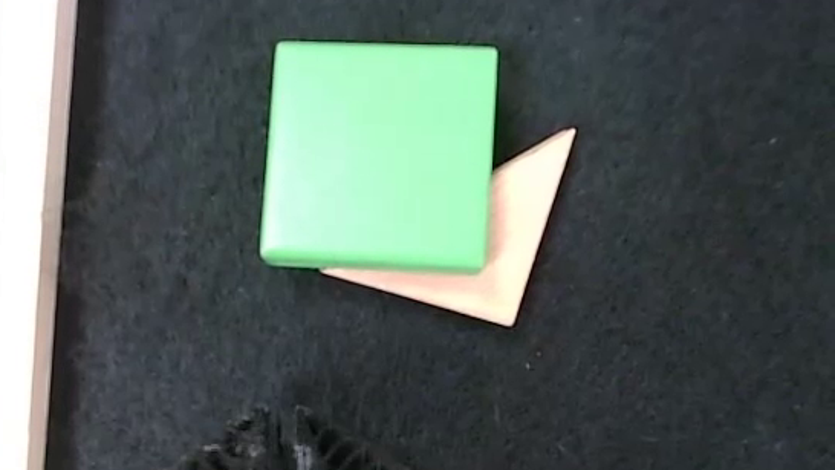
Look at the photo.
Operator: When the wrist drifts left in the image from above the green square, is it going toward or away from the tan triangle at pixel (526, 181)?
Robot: away from
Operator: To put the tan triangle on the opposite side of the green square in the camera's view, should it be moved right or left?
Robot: left
